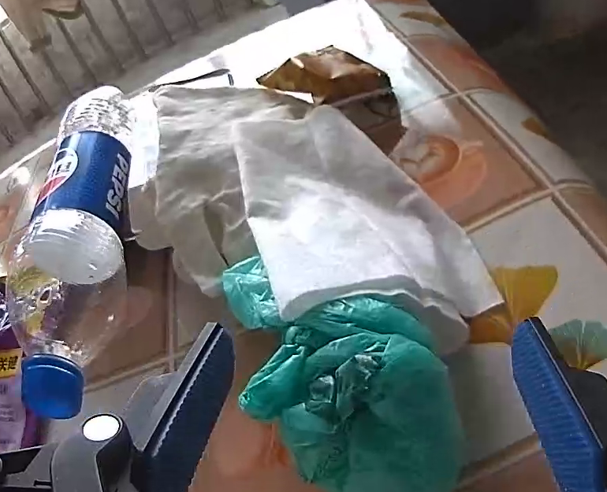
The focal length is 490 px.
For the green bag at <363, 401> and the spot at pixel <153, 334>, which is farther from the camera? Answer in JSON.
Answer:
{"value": "spot at pixel <153, 334>"}
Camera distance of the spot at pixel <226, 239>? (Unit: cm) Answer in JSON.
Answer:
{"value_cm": 21.3}
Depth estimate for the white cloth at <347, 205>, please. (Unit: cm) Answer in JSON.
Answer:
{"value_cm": 20.1}
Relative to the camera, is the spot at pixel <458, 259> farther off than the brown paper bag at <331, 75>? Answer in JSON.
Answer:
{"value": false}
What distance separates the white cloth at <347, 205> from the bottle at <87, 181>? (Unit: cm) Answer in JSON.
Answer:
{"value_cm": 15.5}
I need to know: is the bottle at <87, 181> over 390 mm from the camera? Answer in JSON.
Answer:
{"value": false}
